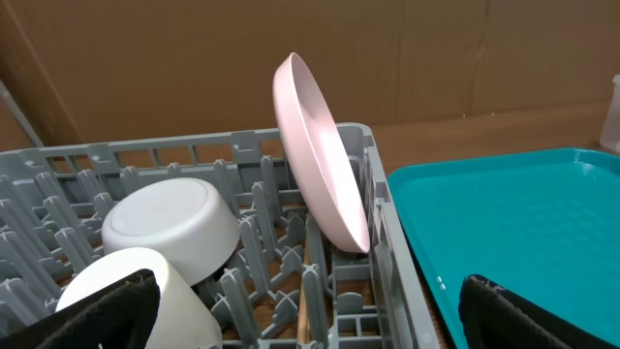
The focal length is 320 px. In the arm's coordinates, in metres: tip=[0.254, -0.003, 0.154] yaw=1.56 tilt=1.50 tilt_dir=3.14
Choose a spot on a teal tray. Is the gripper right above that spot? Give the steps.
Teal tray: at (509, 216)
Where the gripper would land: below the image
Offset right in the image ≈ 0.210 m
Offset up in the image ≈ 0.216 m
Image right, in the arm's axes = (cos(yaw), sin(yaw)) = (cos(1.56), sin(1.56)) = (0.011, 1.000)
Image up, in the arm's axes = (-sin(yaw), cos(yaw)) = (-1.000, 0.011)
Move = offset right · image right + offset up · image up = 0.210 · (0.011, 1.000) + 0.216 · (-1.000, 0.011) = (-0.214, 0.212) m
New position = tip + move = (0.254, -0.003) + (-0.214, 0.212) = (0.040, 0.209) m
Distance to move = √((-0.214)² + 0.212²) = 0.301 m
Lined up (within 0.02 m)? 0.301 ≥ 0.02, so no
